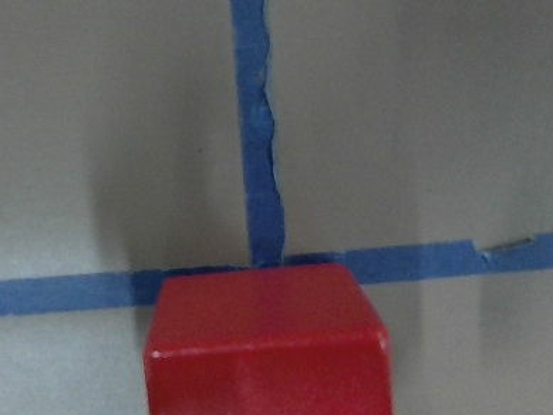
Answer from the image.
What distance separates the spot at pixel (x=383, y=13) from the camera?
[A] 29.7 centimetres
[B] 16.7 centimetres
[B] 16.7 centimetres
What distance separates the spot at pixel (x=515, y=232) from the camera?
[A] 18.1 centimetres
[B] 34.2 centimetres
[A] 18.1 centimetres
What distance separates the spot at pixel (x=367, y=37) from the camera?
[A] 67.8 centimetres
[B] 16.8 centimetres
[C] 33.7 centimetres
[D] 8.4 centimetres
[B] 16.8 centimetres
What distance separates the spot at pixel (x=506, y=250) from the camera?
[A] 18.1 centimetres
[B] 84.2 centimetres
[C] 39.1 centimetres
[A] 18.1 centimetres
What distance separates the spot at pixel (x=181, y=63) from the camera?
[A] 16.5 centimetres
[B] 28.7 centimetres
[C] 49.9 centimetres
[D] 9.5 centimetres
[A] 16.5 centimetres
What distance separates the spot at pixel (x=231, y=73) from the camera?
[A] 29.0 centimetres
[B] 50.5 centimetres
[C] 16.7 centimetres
[C] 16.7 centimetres
